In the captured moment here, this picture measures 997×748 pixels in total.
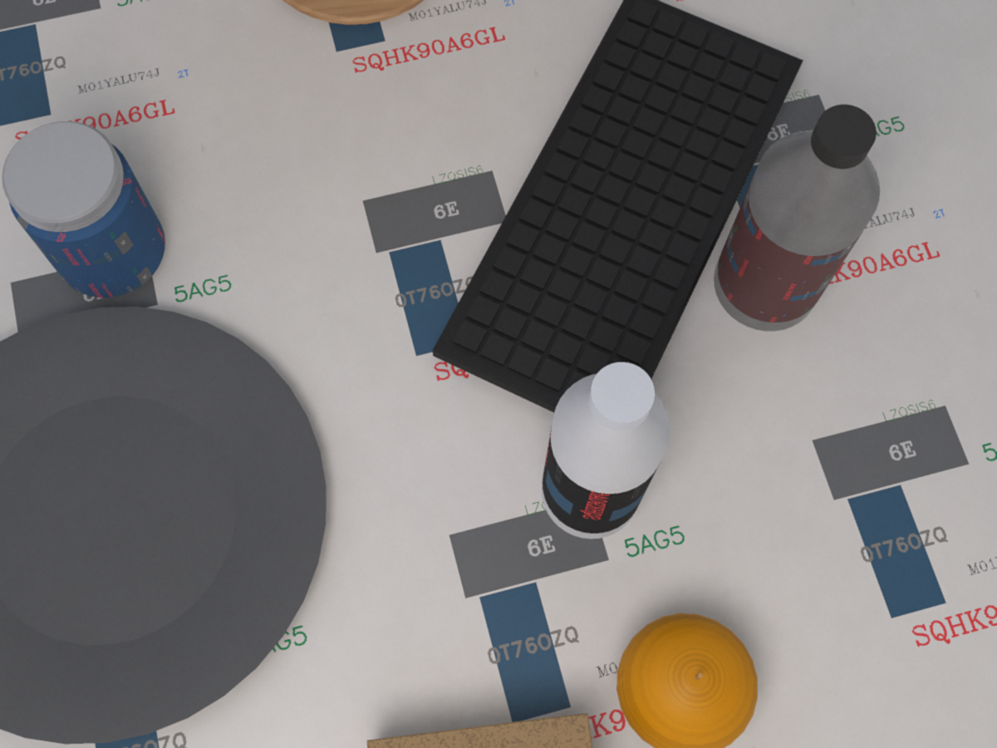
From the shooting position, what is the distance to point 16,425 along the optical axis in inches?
30.13

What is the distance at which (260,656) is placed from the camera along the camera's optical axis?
0.712 meters

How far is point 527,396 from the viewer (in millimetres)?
772

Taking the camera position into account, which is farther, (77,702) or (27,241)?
(27,241)

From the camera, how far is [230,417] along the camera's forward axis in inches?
30.14

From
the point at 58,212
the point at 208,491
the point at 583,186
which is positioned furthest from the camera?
the point at 583,186

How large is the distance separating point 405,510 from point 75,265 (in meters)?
0.246

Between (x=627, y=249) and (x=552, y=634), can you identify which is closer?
(x=552, y=634)

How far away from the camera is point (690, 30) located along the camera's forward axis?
2.801 feet

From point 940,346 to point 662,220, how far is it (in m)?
0.194

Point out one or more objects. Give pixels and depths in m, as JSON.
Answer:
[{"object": "plate", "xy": [144, 520], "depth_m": 0.749}, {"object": "jar", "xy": [84, 209], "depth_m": 0.702}]

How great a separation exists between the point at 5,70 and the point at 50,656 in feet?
1.326

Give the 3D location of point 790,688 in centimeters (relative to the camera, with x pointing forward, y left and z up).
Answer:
(72.4, -16.9, -18.2)

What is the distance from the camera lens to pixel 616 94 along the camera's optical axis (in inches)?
33.06

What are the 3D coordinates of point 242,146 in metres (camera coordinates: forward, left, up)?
(0.839, 0.172, 0.153)

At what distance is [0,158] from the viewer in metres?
0.834

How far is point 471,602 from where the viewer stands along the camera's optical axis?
29.08 inches

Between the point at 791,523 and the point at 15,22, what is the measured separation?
62.4cm
